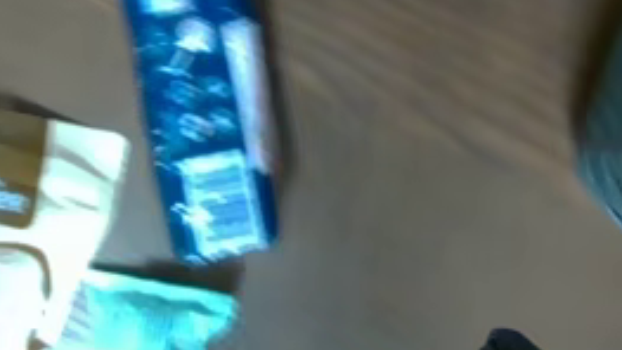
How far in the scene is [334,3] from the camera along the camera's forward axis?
1.483 ft

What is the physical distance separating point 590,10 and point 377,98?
129mm

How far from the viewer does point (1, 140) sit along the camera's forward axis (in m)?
0.399

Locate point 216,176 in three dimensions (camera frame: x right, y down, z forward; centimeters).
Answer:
(-4.6, 0.1, 37.1)

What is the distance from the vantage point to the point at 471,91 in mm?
464

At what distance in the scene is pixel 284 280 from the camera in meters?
0.451

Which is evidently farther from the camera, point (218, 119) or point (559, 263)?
point (559, 263)

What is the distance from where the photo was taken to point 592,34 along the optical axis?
47.2 cm

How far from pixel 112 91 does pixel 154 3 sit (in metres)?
0.084

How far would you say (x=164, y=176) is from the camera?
374mm

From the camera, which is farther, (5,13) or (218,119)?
(5,13)

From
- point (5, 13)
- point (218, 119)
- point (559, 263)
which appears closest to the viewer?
point (218, 119)

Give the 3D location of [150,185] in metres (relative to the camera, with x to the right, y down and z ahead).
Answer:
(-0.093, 0.007, 0.439)

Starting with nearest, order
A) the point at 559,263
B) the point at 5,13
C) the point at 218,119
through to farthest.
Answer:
the point at 218,119
the point at 5,13
the point at 559,263

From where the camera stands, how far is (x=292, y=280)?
17.79 inches

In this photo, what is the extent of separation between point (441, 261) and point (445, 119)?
0.080 m

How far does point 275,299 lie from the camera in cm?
45.1

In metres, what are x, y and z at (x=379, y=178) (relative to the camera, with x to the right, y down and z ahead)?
(0.037, 0.001, 0.458)

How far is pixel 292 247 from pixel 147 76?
13.7cm

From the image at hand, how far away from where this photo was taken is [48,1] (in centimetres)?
42.8

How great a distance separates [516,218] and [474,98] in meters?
0.071

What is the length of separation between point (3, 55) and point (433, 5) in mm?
252
